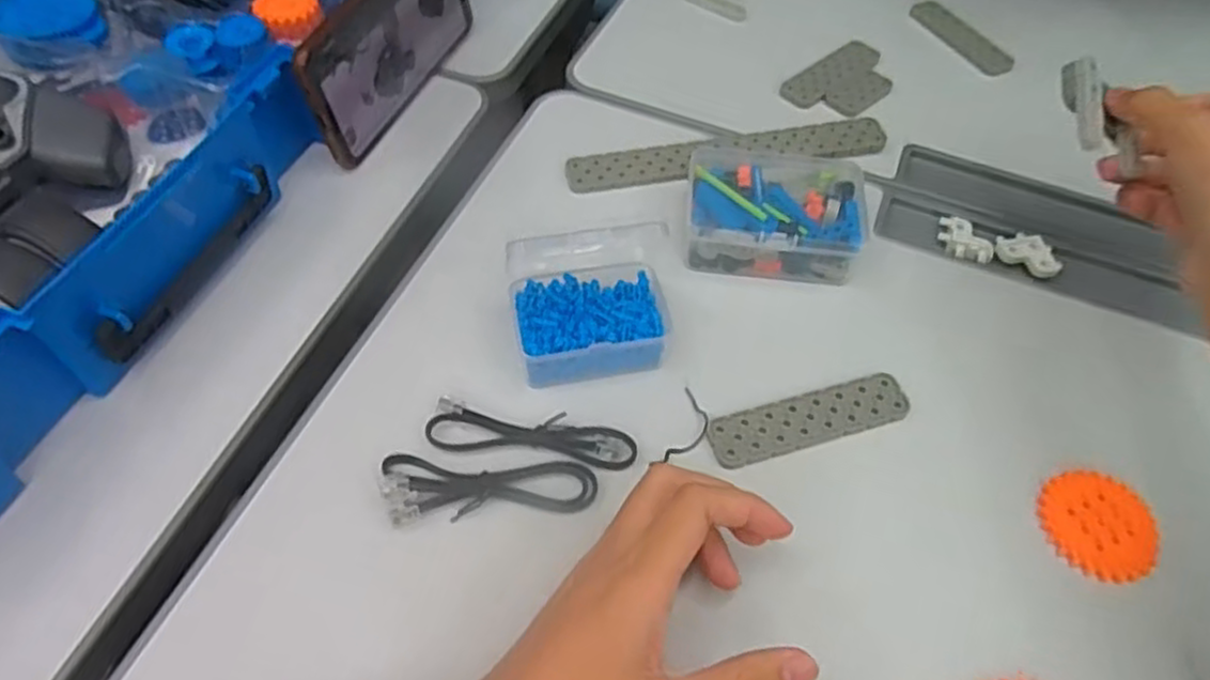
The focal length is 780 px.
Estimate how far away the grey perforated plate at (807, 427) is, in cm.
37.5
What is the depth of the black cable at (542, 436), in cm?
36.0
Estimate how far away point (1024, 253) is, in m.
0.442
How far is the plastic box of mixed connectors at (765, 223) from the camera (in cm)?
43.4
